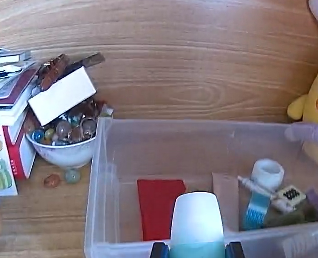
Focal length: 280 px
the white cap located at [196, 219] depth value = 0.120 m.
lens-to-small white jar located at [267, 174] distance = 0.303 m.
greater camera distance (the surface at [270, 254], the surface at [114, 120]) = The surface at [114, 120].
